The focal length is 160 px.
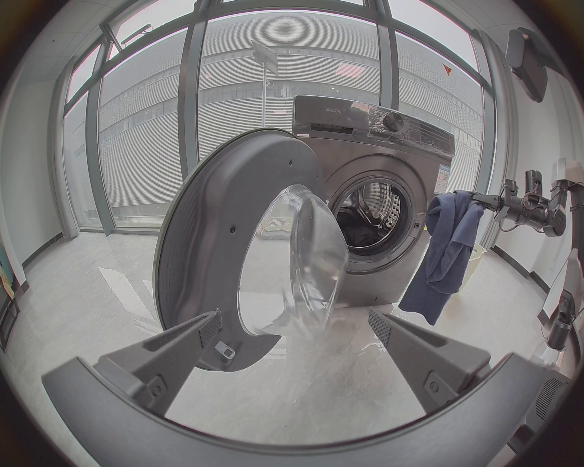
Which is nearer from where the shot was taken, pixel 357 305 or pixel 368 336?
pixel 368 336

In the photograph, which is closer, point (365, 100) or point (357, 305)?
point (357, 305)

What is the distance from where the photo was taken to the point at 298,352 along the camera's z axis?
527 millimetres

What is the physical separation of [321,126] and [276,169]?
307mm

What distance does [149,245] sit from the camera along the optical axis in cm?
115.3

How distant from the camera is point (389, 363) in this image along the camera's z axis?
1.477 feet

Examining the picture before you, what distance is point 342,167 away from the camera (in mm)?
439

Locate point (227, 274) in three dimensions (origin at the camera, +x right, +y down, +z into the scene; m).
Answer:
(-0.065, 0.043, 0.152)

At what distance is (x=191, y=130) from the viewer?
3.054 feet

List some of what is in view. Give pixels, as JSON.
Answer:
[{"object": "floor", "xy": [491, 298]}]

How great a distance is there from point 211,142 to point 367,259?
4.299 feet

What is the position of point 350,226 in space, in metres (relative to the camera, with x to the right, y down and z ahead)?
(0.281, -0.027, 0.718)

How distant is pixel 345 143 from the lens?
0.40 m

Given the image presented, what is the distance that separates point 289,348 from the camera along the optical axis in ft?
1.77

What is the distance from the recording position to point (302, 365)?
479 mm

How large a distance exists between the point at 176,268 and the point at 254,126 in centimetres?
121.0

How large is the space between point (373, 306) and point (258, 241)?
80.2cm

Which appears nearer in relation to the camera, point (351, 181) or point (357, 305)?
point (351, 181)
